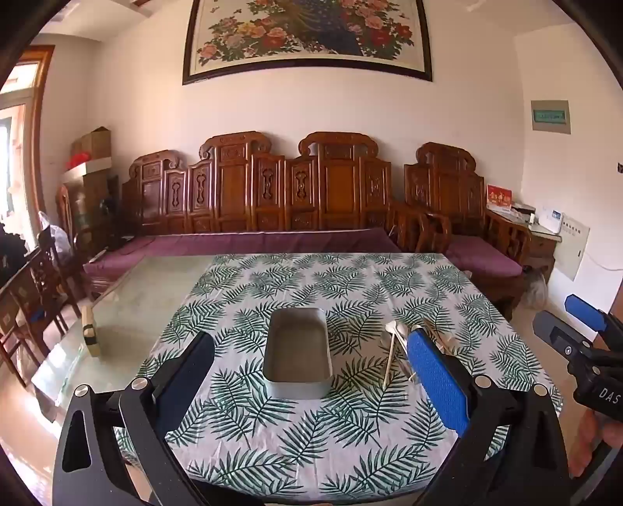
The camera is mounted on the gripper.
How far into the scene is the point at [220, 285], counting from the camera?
719 millimetres
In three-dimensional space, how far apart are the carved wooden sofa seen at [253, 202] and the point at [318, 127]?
659 millimetres
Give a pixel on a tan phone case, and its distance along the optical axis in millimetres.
No tan phone case in view, so I can't say.
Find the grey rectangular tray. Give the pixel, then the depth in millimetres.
[298, 385], 355 millimetres
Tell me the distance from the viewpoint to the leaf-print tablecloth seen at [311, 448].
291 millimetres
